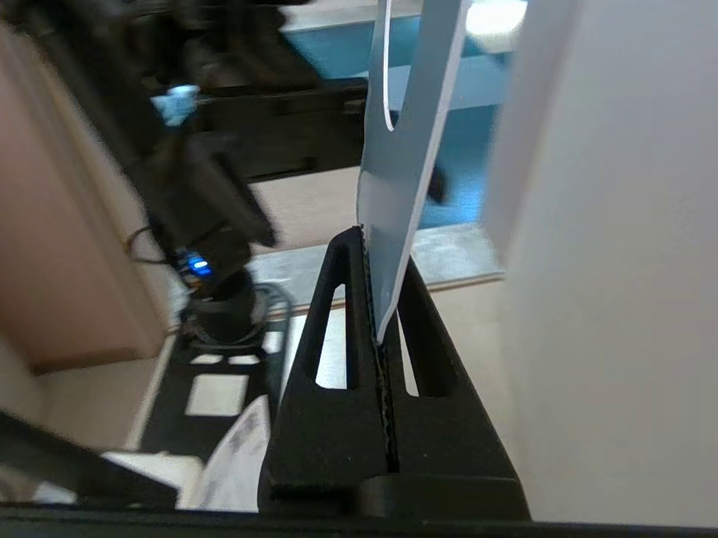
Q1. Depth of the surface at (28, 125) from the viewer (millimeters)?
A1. 742mm, roughly.

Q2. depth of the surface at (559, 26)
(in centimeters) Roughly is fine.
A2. Estimated at 88cm.

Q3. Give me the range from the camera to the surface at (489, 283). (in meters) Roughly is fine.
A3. Estimated at 1.37m.

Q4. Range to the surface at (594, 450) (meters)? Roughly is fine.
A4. Estimated at 0.68m.

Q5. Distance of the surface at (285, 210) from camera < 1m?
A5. no

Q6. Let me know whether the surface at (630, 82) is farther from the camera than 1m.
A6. no

